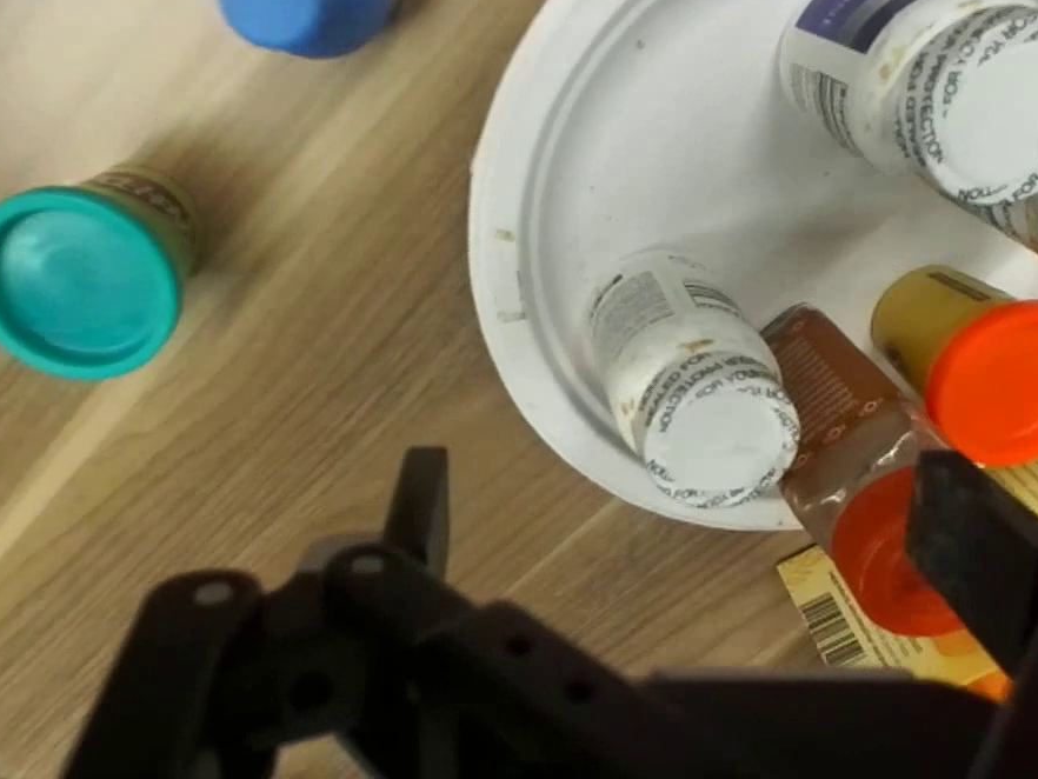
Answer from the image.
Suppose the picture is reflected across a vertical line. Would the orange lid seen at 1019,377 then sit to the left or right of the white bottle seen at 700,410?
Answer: left
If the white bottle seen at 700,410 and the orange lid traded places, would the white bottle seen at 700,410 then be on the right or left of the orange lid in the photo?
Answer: right
